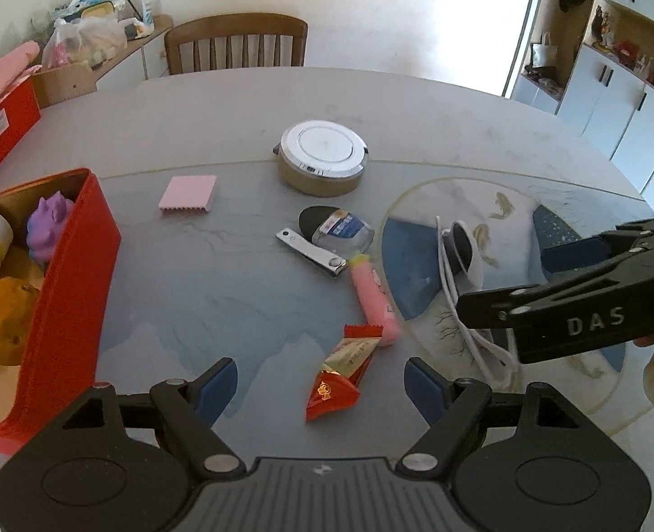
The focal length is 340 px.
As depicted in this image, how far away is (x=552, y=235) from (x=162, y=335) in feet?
1.122

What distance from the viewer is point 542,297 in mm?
109

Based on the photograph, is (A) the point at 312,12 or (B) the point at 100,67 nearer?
(B) the point at 100,67

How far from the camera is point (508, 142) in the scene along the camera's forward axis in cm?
40.0

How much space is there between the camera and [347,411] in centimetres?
16.5

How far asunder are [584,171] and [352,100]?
0.372 m

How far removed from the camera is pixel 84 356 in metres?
0.151

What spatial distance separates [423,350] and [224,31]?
1.093 m

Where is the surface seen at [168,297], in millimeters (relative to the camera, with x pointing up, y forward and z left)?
(-20, 200, 102)

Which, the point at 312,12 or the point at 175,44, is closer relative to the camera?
the point at 175,44

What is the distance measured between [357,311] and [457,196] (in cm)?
16.6

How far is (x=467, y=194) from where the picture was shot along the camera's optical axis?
0.984 ft

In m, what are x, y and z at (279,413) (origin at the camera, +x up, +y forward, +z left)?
(-0.076, 0.161, 0.024)

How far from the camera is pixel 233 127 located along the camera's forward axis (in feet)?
1.140

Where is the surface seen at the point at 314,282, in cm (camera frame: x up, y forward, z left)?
(-1.0, 21.8, 0.8)

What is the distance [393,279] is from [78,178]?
235mm

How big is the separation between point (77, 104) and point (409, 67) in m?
1.101

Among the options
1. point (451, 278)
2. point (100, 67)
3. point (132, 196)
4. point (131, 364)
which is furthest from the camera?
point (100, 67)

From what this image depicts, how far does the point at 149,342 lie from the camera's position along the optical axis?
17.9cm

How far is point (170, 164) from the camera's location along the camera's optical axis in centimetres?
29.5

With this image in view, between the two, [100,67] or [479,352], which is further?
[100,67]

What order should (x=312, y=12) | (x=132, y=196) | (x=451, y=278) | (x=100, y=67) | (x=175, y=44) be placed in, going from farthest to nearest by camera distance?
(x=312, y=12) > (x=175, y=44) > (x=100, y=67) > (x=132, y=196) > (x=451, y=278)

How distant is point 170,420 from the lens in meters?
0.072
